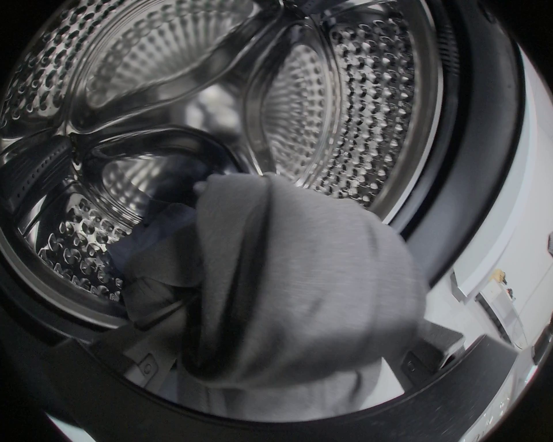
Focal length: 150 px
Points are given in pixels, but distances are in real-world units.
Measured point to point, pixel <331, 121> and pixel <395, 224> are 26.9 cm apart.
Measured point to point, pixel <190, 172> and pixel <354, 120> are 32.5 cm apart.
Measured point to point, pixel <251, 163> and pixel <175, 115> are 14.4 cm apart.
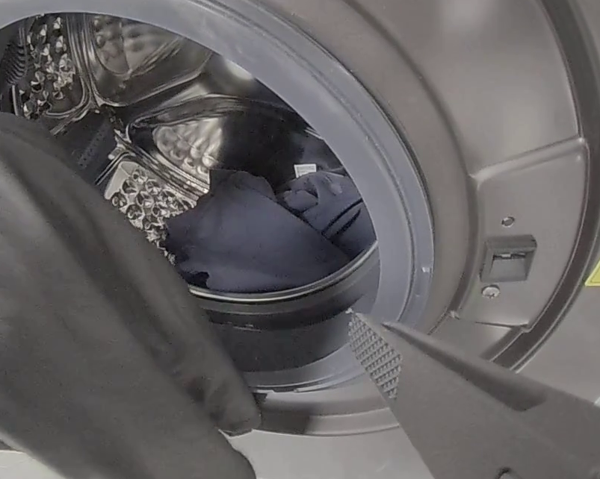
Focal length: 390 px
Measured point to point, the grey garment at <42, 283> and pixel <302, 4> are 12.5 cm apart.
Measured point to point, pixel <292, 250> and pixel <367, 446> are 20.4 cm apart.
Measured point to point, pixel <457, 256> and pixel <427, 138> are 6.1 cm apart.
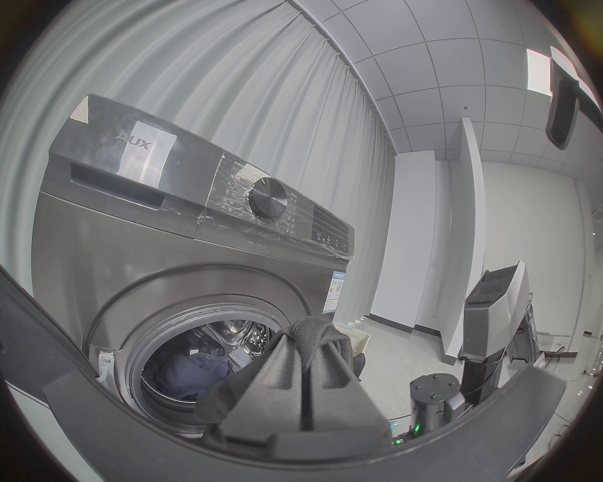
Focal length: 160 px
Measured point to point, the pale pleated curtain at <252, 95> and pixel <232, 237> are 94.3 cm apart.
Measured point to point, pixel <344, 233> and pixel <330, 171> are 97.2 cm apart.
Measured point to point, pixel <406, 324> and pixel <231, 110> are 294.5 cm apart.
